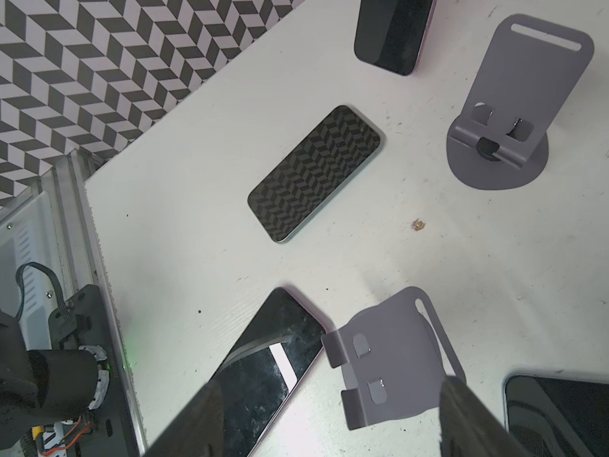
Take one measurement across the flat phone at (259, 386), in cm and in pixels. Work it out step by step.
True size ≈ 7.0 cm
Endpoints: (222, 361), (284, 403)
Apparent size = √((284 − 222)² + (403 − 361)²) = 75 px
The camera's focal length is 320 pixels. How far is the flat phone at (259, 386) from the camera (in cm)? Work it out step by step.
Distance = focal length × true size / apparent size = 320 × 7.0 / 75 = 29.9 cm
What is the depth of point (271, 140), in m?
0.387
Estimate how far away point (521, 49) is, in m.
0.209
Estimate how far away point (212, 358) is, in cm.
32.3
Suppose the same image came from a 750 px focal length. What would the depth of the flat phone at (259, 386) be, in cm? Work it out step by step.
Distance = focal length × true size / apparent size = 750 × 7.0 / 75 = 70.0 cm
